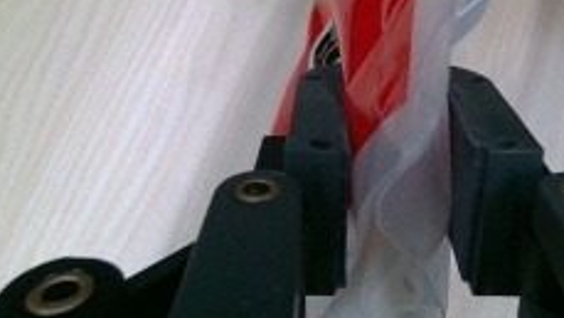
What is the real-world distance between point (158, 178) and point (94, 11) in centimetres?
13.2

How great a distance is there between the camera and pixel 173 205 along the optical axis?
338 mm

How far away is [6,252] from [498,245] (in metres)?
0.32

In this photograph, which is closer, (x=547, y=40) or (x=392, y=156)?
(x=392, y=156)

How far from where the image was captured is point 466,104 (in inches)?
3.69

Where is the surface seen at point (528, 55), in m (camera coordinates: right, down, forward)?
(0.169, -0.070, 0.343)

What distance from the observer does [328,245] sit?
0.290 ft

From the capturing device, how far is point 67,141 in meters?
0.36

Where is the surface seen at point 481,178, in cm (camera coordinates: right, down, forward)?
(3.1, 0.3, 8.1)

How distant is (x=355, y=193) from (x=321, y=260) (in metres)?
0.01

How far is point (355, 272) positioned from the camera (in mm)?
102

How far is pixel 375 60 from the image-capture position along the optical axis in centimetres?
9.9

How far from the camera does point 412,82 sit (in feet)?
0.30

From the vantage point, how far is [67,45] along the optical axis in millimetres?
375

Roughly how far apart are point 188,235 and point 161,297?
26.2 cm

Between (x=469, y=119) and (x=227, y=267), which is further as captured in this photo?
(x=469, y=119)

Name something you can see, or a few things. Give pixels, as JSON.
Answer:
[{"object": "bag", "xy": [387, 25]}]
